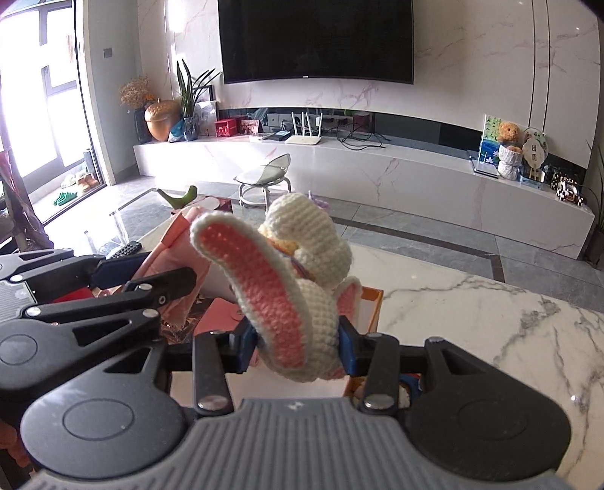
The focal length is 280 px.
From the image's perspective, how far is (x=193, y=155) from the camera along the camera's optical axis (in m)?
1.89

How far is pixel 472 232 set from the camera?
129.2 cm

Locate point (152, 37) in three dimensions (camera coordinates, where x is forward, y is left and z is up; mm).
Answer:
(1676, 1272, 1898)

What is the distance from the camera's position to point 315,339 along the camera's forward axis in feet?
0.35

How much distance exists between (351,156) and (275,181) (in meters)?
0.43

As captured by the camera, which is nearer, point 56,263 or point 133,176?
point 56,263

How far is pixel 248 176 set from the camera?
1.44 meters

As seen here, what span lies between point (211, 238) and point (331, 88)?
1707mm

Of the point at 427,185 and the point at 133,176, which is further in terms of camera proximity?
the point at 133,176

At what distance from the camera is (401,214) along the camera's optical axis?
4.763 ft

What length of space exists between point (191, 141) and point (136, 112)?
0.74 m

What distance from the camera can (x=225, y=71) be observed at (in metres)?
1.55

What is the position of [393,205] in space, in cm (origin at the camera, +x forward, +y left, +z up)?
(147.5, -52.5, 26.4)

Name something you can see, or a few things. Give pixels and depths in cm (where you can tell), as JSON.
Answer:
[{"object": "pouch", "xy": [177, 260], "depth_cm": 17.7}, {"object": "white marble table", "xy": [491, 320], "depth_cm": 37.3}, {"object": "small stool", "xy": [264, 181], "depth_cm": 141.0}, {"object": "cream crocheted bunny", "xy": [302, 271]}]

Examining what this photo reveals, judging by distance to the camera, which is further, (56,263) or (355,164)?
(355,164)

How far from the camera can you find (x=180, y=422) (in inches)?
1.86

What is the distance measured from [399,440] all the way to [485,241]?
4.978ft

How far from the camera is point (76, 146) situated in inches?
105.00
